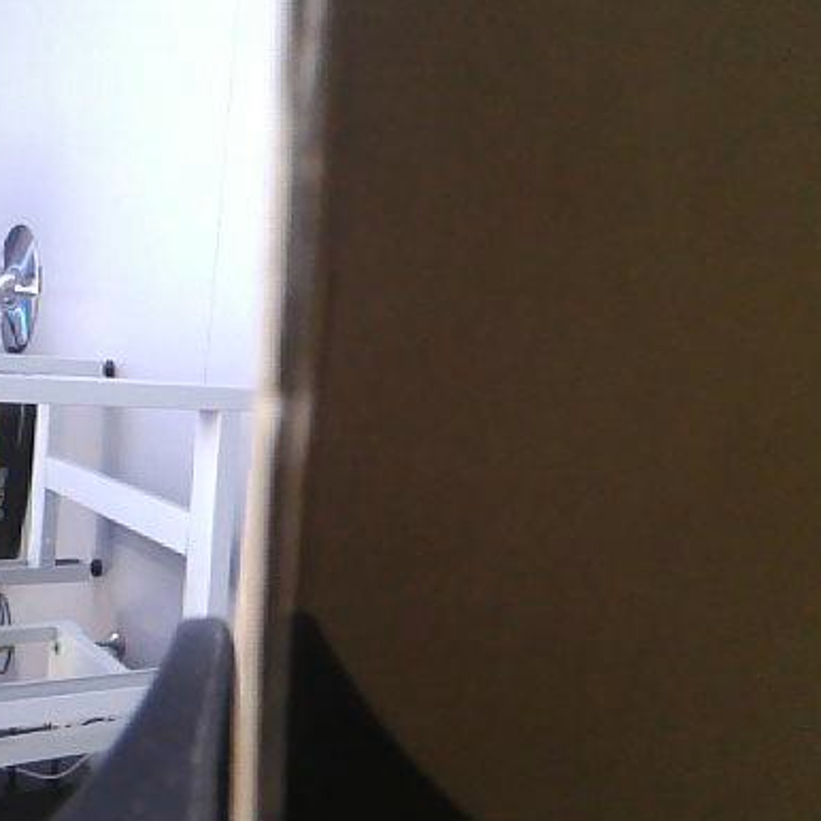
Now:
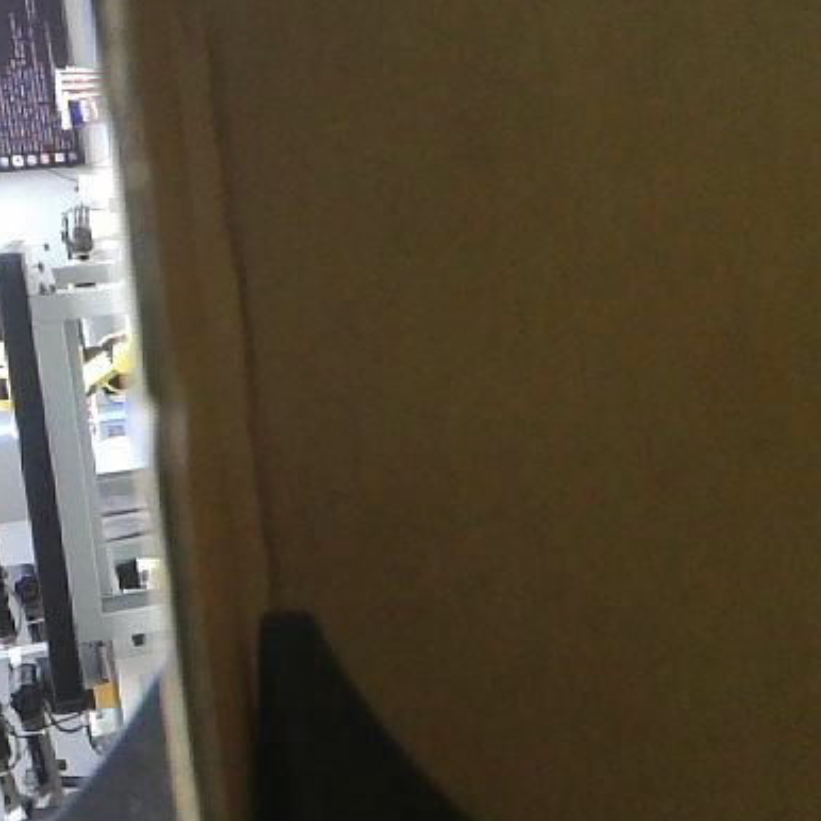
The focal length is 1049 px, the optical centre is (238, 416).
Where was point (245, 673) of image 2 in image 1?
on the gripper
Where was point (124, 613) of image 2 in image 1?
out of view
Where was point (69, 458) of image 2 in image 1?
out of view
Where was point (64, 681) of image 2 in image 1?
out of view
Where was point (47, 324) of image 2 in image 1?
out of view
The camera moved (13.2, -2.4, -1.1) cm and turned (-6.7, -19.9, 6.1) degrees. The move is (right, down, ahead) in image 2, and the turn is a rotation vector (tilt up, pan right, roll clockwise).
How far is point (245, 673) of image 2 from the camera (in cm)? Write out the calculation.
In image 1: it moves with the camera, so can't triangulate
Depth by eye ≈ 10.5 cm
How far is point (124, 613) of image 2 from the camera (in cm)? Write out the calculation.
In image 1: out of view, so can't triangulate
Depth by eye ≈ 245.2 cm
